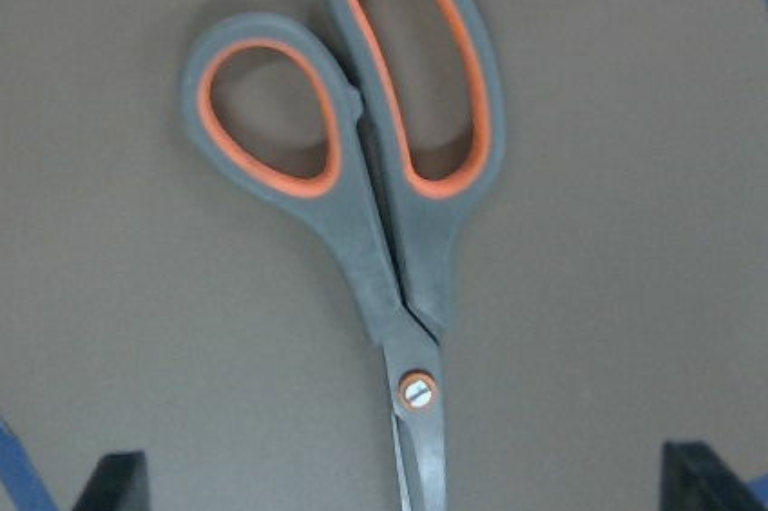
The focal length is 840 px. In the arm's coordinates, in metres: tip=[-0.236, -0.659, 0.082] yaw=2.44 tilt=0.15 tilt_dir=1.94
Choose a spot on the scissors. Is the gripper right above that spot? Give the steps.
Scissors: pixel (403, 283)
Where the gripper would land: (347, 326)
Gap right in the image ≈ 0.014 m
Gap up in the image ≈ 0.014 m
Image right, in the arm's axes = (cos(yaw), sin(yaw)) = (cos(2.44), sin(2.44)) = (-0.764, 0.645)
Image up, in the arm's axes = (-sin(yaw), cos(yaw)) = (-0.645, -0.764)
Move = gap right * image right + gap up * image up = 0.014 * (-0.764, 0.645) + 0.014 * (-0.645, -0.764) = (-0.020, -0.002) m
Target = tip + move = (-0.236, -0.659) + (-0.020, -0.002) = (-0.256, -0.661) m
Length of the move = sqrt((-0.020)^2 + (-0.002)^2) = 0.02010 m
Lined up (within 0.02 m)? 0.02010 >= 0.02, so no
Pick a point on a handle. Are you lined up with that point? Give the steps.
Handle: pixel (432, 207)
Where the gripper would land: (347, 326)
Gap right in the image ≈ 0.021 m
Gap up in the image ≈ 0.035 m
Image right, in the arm's axes = (cos(yaw), sin(yaw)) = (cos(2.44), sin(2.44)) = (-0.764, 0.645)
Image up, in the arm's axes = (-sin(yaw), cos(yaw)) = (-0.645, -0.764)
Move = gap right * image right + gap up * image up = 0.021 * (-0.764, 0.645) + 0.035 * (-0.645, -0.764) = (-0.039, -0.013) m
Target = tip + move = (-0.236, -0.659) + (-0.039, -0.013) = (-0.275, -0.672) m
Length of the move = sqrt((-0.039)^2 + (-0.013)^2) = 0.041 m
Lined up (within 0.02 m)? 0.041 >= 0.02, so no
